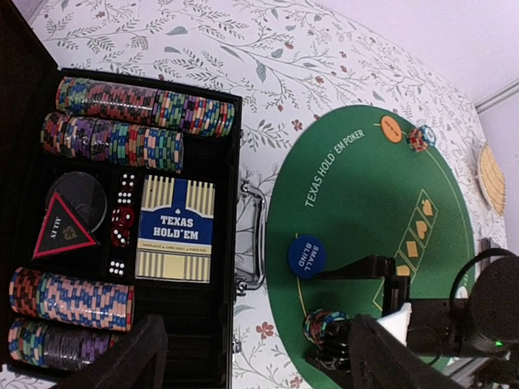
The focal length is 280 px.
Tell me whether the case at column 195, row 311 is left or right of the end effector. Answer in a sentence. Aligning the TCP with the case at column 195, row 311 requires a shift to the left.
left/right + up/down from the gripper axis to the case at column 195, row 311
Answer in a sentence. The alignment correction needed for the case at column 195, row 311 in the gripper's own frame is 2.3 inches to the left and 4.5 inches down.
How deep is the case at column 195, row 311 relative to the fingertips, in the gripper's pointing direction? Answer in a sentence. Ignoring sideways offset, the case at column 195, row 311 is ahead of the fingertips along the gripper's axis by 4.0 inches.
